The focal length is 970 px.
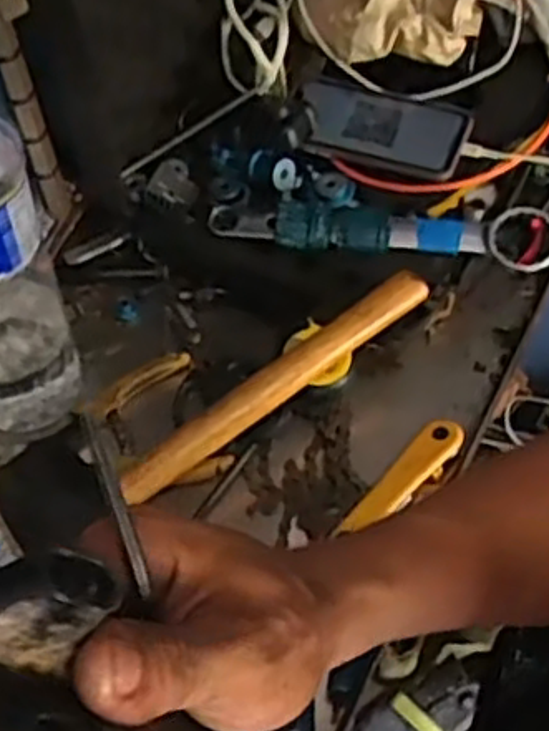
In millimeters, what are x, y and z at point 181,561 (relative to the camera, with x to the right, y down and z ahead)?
(-28, 58, 285)

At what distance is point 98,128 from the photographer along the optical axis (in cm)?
75.3

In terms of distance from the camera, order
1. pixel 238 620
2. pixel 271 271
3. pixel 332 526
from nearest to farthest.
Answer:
1. pixel 238 620
2. pixel 332 526
3. pixel 271 271

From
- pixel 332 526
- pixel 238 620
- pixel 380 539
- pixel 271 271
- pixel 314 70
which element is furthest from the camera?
pixel 314 70

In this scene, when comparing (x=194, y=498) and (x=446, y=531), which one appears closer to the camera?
(x=446, y=531)

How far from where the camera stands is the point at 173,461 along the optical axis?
2.145 ft

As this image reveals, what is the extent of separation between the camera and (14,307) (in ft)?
2.426

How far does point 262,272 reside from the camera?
2.512 ft

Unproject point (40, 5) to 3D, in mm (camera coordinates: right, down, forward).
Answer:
(-153, -234, 645)

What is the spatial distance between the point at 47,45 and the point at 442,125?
1.051 feet

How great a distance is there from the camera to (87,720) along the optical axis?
231 millimetres

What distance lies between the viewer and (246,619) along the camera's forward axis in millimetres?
278

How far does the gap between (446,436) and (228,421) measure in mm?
156

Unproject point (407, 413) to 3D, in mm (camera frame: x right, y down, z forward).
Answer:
(102, 38, 745)

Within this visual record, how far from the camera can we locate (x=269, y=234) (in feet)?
2.476

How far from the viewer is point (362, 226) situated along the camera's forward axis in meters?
0.752

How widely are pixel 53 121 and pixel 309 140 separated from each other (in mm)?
203

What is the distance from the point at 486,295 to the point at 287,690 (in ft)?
1.832

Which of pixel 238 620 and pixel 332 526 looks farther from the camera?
pixel 332 526

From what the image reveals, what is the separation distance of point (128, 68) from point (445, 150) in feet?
0.843

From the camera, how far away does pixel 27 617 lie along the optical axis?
0.215 meters

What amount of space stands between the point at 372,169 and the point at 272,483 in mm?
268

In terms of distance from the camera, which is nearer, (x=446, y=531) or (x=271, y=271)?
(x=446, y=531)
